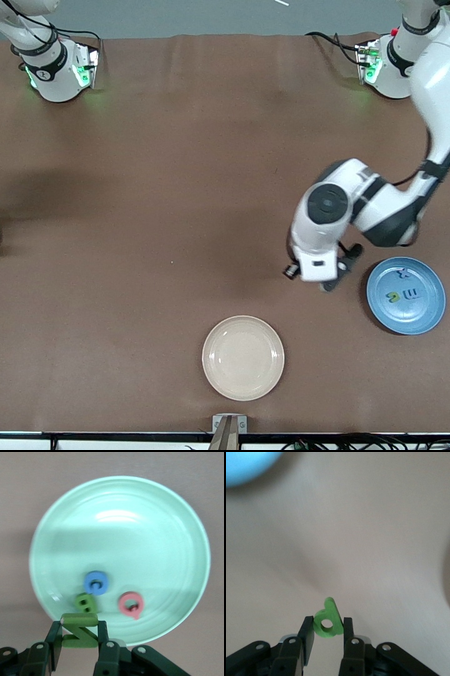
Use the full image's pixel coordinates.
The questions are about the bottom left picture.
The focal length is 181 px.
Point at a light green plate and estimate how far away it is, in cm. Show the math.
Pixel: (127, 531)
Edge pixels: (37, 528), (205, 586)
Size in the image = √((205 - 37)² + (586 - 528)²) = 178 px
Real size ≈ 20.0 cm
Depth = focal length · real size / size in the image = 181 · 20.0 / 178 = 20.3 cm
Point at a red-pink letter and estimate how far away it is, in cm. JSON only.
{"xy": [130, 604], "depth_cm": 23.2}
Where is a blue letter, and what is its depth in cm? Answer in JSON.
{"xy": [95, 582], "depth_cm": 22.2}
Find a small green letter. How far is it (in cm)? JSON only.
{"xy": [84, 601], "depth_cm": 23.5}
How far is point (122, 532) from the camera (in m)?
0.212
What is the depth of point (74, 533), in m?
0.216
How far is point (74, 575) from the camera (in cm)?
23.0
